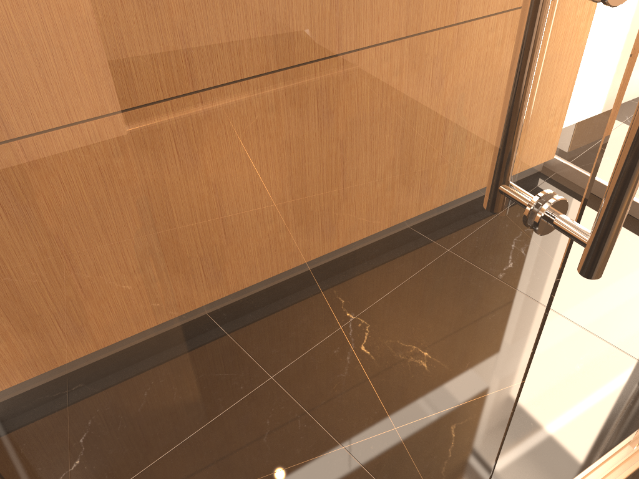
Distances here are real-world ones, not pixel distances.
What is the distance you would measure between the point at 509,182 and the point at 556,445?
1501 mm

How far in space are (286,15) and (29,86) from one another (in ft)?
0.46

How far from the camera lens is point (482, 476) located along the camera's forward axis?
1.01 meters

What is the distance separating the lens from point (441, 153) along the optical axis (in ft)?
1.49

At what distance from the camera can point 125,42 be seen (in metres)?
0.28

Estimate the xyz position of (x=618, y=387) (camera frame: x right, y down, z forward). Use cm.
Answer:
(102, 50, 189)

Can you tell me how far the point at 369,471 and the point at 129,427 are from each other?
40cm

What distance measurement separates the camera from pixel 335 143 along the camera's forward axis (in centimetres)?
39

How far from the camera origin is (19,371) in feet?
1.15

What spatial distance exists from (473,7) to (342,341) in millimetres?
307

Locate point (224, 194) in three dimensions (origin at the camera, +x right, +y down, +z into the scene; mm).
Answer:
(-62, -29, 361)

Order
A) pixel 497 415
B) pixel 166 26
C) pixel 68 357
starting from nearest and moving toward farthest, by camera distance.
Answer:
pixel 166 26 < pixel 68 357 < pixel 497 415

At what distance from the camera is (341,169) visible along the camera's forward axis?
40cm

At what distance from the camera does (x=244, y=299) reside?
1.39 ft

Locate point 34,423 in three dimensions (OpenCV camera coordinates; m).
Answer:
(-0.20, 0.13, 0.38)

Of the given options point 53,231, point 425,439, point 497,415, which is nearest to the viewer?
point 53,231

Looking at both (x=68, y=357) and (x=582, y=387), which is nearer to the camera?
(x=68, y=357)

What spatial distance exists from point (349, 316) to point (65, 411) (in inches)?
9.6

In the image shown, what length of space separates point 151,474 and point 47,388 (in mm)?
157

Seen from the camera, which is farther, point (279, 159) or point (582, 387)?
point (582, 387)

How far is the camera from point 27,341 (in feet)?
1.12

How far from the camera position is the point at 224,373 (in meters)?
0.46
